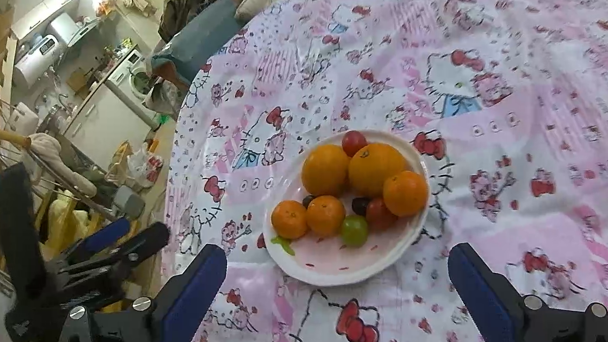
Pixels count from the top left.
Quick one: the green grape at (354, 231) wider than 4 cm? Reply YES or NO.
NO
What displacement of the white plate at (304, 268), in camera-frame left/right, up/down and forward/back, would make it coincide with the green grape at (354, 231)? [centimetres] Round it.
5 to the right, 4 up, 0 forward
